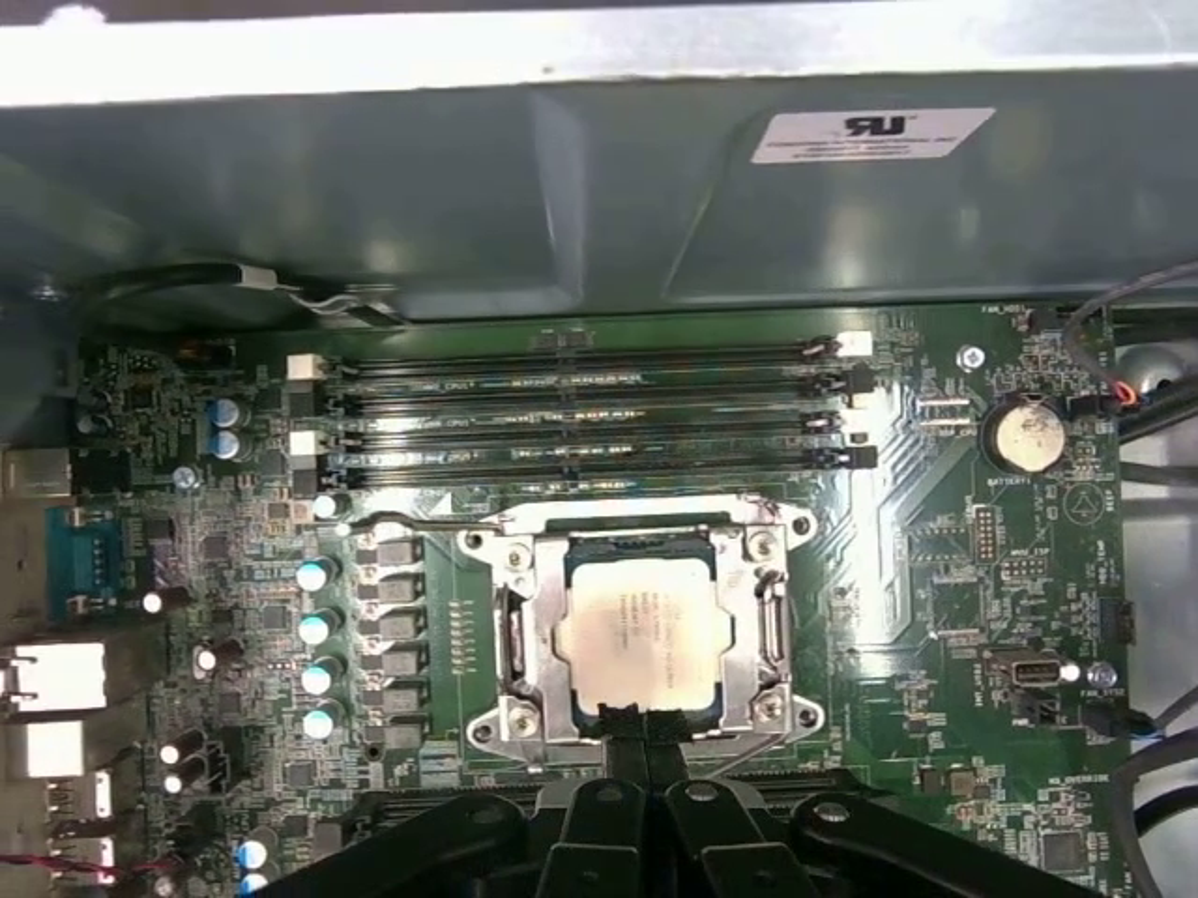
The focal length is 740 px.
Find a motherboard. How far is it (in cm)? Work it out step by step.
Location: (388, 556)
Opposite edges: (48, 603), (1124, 599)
Size in pixels = sqrt((1124 - 48)**2 + (603 - 599)**2) = 1076 px
True size ~ 30.8 cm
Depth = focal length * true size / size in pixels = 740 * 30.8 / 1076 = 21.2 cm
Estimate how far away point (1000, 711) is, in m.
0.218
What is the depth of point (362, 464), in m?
0.213
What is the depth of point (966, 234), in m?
0.157
